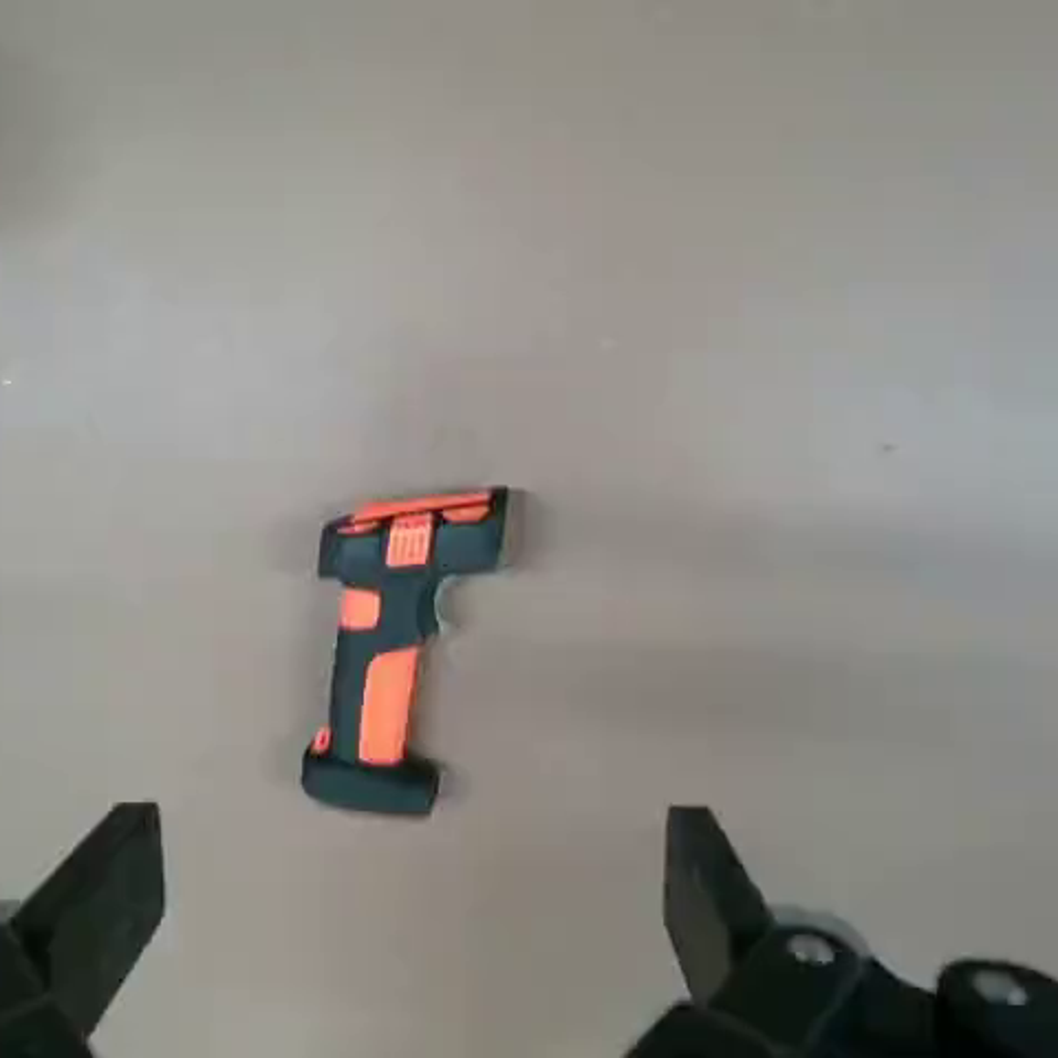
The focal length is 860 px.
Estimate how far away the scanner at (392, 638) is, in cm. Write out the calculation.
True size ≈ 18.1 cm
Edges: (355, 809), (423, 497)
Size in the image = √((423 − 355)² + (809 − 497)²) = 319 px
Depth = focal length × true size ÷ size in the image = 860 × 18.1 ÷ 319 = 48.8 cm
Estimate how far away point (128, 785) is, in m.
0.517
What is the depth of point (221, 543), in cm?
50.3
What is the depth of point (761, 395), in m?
0.493
